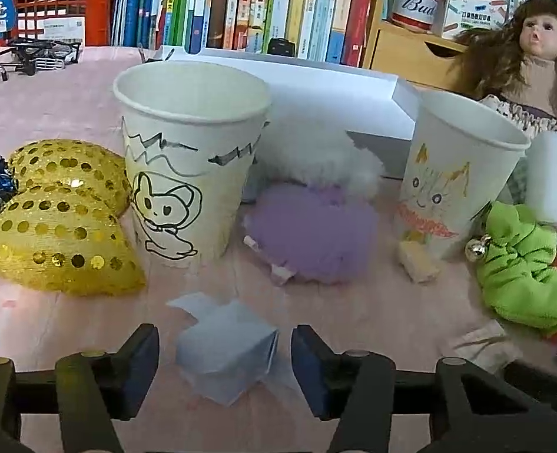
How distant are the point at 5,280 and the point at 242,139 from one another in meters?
0.135

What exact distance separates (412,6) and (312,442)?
1.998 ft

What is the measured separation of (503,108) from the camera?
1.730 feet

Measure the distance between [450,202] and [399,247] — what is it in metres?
0.041

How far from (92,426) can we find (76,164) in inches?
7.10

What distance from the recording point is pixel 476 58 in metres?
0.572

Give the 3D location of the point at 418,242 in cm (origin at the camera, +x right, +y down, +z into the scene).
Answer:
(9.1, 1.0, 27.4)

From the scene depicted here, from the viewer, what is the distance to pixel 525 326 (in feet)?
0.764

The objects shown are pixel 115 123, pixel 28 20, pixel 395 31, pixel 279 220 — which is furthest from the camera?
pixel 395 31

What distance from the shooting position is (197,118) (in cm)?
16.8

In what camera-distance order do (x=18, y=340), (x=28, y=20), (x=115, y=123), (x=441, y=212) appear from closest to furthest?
(x=18, y=340), (x=441, y=212), (x=115, y=123), (x=28, y=20)

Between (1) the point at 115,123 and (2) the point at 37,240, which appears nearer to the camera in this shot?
(2) the point at 37,240

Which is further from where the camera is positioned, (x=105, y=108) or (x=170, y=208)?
(x=105, y=108)

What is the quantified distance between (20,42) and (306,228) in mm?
456

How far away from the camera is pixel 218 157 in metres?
0.185

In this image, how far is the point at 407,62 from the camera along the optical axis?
0.629 m

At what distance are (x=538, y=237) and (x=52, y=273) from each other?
0.893ft

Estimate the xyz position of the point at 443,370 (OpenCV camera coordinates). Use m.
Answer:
(0.038, 0.032, 0.091)

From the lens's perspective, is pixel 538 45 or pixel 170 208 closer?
pixel 170 208

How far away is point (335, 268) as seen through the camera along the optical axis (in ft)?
0.725

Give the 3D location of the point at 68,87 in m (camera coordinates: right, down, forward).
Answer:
(-0.216, -0.147, 0.407)

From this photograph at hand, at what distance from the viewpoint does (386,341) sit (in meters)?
0.208

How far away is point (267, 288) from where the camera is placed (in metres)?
0.223
